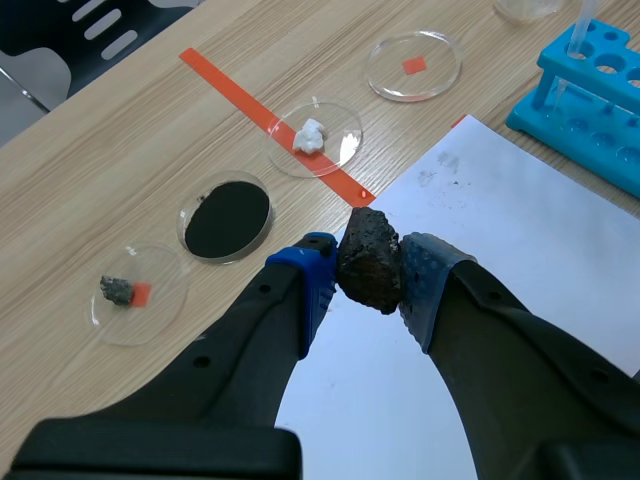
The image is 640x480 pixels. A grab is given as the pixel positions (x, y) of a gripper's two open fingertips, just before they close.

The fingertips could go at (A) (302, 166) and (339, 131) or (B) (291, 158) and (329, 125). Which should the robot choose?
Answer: B

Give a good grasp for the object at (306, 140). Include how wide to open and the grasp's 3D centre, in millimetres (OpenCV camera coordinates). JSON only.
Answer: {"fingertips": [[291, 135], [334, 146]], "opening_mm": 47, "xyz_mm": [-11, -100, 368]}

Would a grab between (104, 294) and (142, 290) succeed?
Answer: Yes

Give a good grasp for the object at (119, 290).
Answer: [[97, 291], [149, 294]]

